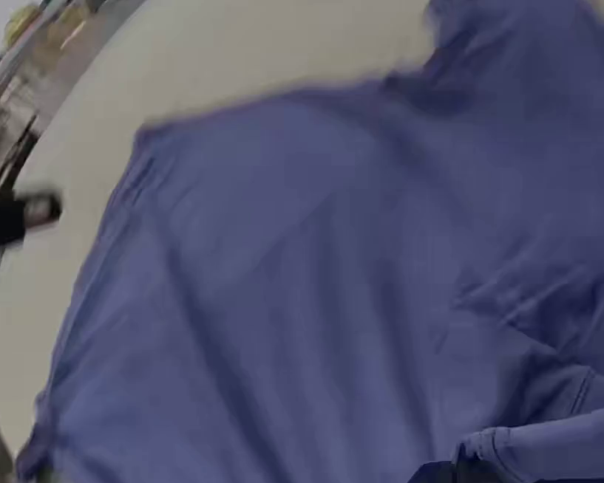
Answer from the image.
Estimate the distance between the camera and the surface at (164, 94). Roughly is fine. I'd estimate 56 cm.
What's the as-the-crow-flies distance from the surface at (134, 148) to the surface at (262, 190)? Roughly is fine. Estimated: 29 cm.
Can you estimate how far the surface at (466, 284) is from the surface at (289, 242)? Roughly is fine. It's about 11 cm.
